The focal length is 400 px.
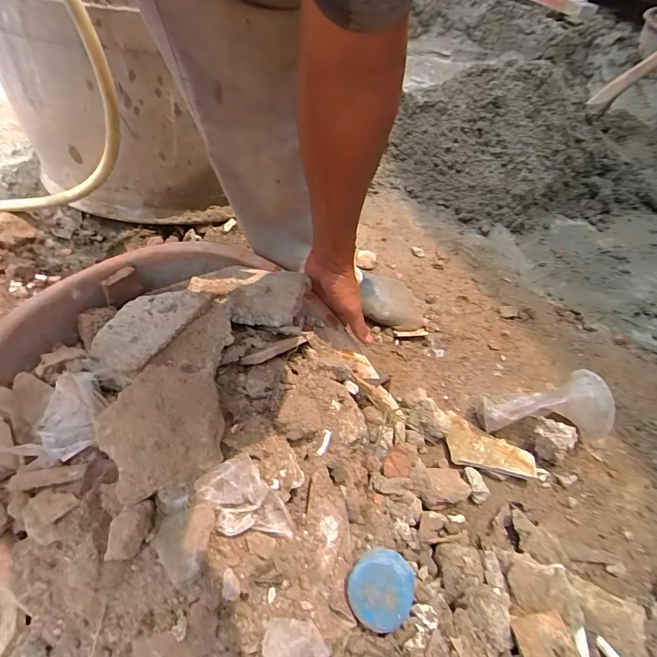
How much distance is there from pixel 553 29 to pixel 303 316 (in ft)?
5.274

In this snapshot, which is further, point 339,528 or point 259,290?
point 259,290

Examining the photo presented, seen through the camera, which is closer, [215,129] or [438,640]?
[438,640]

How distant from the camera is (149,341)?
0.408 metres

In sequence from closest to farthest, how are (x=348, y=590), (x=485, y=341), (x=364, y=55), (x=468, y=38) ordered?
(x=364, y=55) → (x=348, y=590) → (x=485, y=341) → (x=468, y=38)

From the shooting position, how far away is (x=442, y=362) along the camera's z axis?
0.619 meters

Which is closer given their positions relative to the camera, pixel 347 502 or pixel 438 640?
pixel 438 640

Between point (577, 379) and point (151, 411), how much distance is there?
0.534m

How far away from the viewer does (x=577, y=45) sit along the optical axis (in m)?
1.360

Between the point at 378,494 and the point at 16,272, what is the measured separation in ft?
2.206

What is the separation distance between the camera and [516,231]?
0.961 meters

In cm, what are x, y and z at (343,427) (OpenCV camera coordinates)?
(1.7, 11.3, 45.5)

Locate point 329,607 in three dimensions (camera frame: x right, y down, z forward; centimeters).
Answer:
(0.1, 24.5, 35.2)

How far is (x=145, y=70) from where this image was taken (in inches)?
22.95

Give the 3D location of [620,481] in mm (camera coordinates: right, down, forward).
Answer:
(367, 193, 506)

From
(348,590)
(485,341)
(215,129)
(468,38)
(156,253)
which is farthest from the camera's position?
(468,38)

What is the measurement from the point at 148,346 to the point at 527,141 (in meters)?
1.030

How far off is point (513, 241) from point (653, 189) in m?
0.545

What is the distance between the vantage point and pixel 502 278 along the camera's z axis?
0.786 m

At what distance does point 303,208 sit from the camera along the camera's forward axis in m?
0.553

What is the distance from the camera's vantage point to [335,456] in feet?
1.514

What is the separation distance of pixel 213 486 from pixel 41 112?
2.186 ft

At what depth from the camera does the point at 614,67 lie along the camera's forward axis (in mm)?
1296
